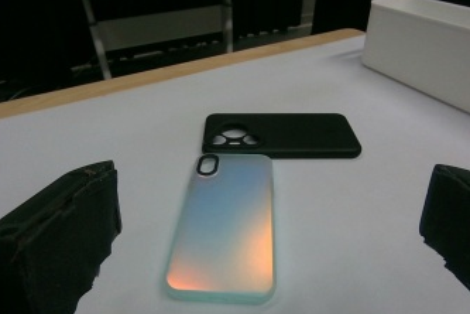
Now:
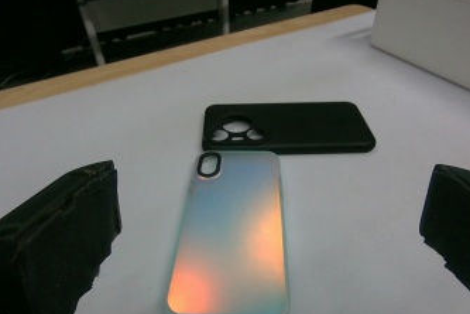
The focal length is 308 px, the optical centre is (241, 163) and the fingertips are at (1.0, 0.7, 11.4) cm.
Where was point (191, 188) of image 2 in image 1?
[190, 186]
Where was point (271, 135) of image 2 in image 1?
[265, 140]
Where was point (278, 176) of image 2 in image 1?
[271, 176]
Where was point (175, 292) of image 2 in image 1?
[174, 270]
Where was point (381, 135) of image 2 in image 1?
[367, 142]
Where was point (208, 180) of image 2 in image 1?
[206, 178]
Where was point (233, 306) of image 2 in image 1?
[225, 283]
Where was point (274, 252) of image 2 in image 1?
[264, 239]
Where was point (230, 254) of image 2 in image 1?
[224, 241]
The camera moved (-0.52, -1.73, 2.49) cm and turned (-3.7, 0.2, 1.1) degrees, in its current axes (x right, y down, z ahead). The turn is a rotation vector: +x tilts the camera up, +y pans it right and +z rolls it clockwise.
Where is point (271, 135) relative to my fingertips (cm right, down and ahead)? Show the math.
Same point in image 1: (265, 140)
Lens distortion: small, but there's too little parallax to triangulate reliably
Depth by eye ≈ 29.1 cm
Right of the camera = (x − centre x) × depth / focal length = (271 − 241) × 29.1 / 308 = 2.8 cm
Down from the camera = (y − centre y) × depth / focal length = (135 − 163) × 29.1 / 308 = -2.6 cm
Offset = (right, down, depth) − fingertips = (2.8, -2.6, 29.1) − (1.0, 0.7, 11.4) = (1.8, -3.3, 17.7) cm
Between the fingers? no
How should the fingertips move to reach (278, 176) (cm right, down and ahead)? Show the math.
Same point in image 1: (271, 176)
Lens distortion: small
With the camera's turn undone = (271, 176) rotated by (3.7, -0.2, -1.1) degrees = (270, 156)
Parallax in y = 156 − 176 = -20 px
Pixels from centre = 156 − 163 = -7 px
Depth = (focal length × move down − pixels from centre × move ahead) / parallax = (308 × (-1.73) − (-7) × 2.49) / (-20) = (-532.84 − (-17.43)) / (-20) = -515.41 / (-20) = 25.8 cm
Right of the camera = (x − centre x) × depth / focal length = (278 − 241) × 25.8 / 308 = 3.1 cm
Down from the camera = (y − centre y) × depth / focal length = (176 − 163) × 25.8 / 308 = 1.1 cm
Offset = (right, down, depth) − fingertips = (3.1, 1.1, 25.8) − (1.0, 0.7, 11.4) = (2.1, 0.4, 14.4) cm
Between the fingers? no
